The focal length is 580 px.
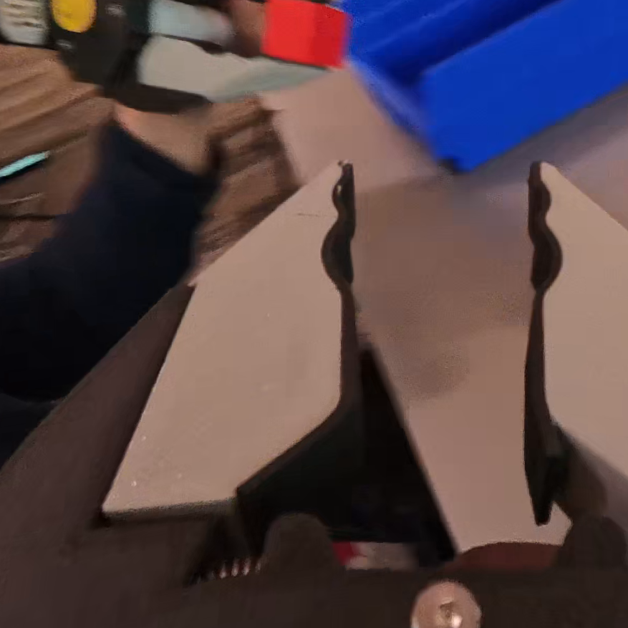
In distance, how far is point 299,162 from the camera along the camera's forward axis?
1.828 ft

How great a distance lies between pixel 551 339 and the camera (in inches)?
3.12

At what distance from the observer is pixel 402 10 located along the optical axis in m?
0.530

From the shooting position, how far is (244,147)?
7.558ft

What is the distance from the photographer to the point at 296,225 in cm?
11.0

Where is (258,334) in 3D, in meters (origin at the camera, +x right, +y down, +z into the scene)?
(-0.007, 0.002, 0.089)

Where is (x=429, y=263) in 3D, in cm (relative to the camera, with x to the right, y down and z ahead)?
(8.3, -3.6, 39.8)

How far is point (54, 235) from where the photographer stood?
45.8 centimetres

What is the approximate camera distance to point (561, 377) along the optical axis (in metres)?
0.074

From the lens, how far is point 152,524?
0.070 meters

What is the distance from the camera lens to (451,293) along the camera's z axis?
1.225 ft

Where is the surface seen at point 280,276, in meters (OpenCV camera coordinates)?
(-0.005, -0.007, 0.099)
